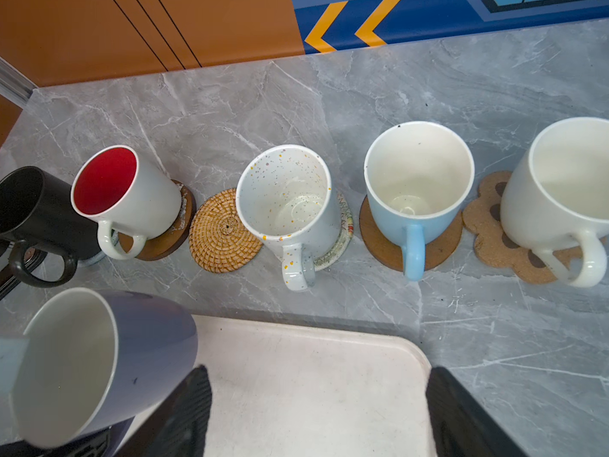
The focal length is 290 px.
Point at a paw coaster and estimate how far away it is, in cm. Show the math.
Pixel: (488, 222)
Edges: (480, 183), (521, 278)
Size in the image = √((521 - 480)² + (278 - 183)²) = 103 px
Physical size ≈ 10.2 cm
Depth = focal length × physical size / size in the image = 290 × 10.2 / 103 = 28.7 cm
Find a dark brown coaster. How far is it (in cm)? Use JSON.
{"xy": [163, 243], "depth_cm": 37.3}
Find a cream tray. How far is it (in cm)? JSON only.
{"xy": [322, 391], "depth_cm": 28.0}
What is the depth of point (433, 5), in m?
0.417
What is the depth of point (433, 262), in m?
0.299
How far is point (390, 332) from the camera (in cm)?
29.2
